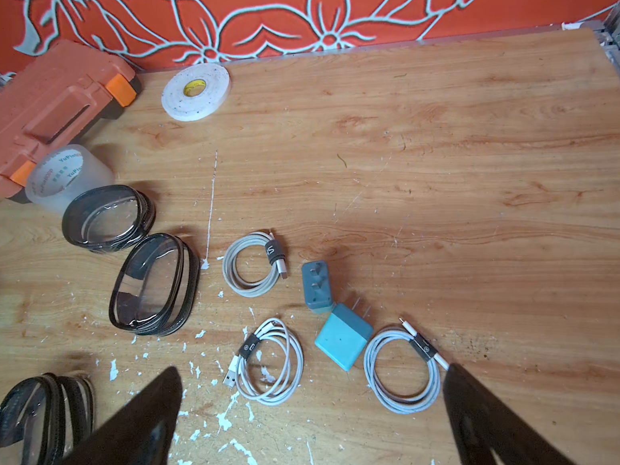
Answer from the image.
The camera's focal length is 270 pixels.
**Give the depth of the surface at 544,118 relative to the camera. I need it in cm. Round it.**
35 cm.

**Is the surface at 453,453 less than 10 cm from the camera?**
No.

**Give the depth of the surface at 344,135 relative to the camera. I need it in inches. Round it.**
15 in.

